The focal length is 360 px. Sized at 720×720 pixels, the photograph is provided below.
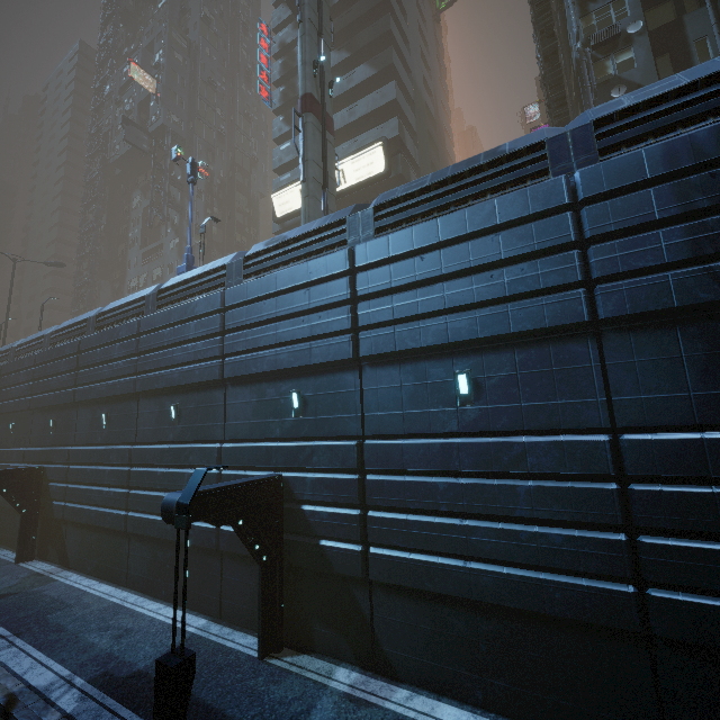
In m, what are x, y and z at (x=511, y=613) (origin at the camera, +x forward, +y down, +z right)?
(7.95, 5.60, 3.34)

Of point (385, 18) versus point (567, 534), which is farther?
point (385, 18)

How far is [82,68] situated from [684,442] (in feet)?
342

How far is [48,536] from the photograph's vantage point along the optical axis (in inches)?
766

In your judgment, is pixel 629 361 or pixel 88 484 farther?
pixel 88 484

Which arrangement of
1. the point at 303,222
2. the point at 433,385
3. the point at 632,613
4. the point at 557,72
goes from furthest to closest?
the point at 557,72 → the point at 303,222 → the point at 433,385 → the point at 632,613

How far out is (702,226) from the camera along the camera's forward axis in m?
6.99

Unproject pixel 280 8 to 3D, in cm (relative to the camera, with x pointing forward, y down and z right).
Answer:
(3388, -3308, -746)

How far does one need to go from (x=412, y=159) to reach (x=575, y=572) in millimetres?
28150

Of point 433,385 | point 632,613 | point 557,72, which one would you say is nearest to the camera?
point 632,613

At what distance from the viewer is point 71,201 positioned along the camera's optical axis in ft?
212

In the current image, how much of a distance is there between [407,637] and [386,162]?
84.6 ft

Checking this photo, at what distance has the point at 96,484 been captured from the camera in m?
17.4

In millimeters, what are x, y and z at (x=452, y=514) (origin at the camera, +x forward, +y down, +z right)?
(8867, 3810, 2286)

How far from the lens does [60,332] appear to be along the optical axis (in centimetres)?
2291

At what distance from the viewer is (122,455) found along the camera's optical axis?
647 inches

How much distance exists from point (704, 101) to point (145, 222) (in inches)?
2193

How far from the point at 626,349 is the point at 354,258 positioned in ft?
24.4

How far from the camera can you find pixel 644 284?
24.1ft

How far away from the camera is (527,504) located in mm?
7891

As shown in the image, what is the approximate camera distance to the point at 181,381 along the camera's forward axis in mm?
14867

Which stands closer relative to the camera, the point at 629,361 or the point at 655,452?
the point at 655,452

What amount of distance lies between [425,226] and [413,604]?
995 centimetres
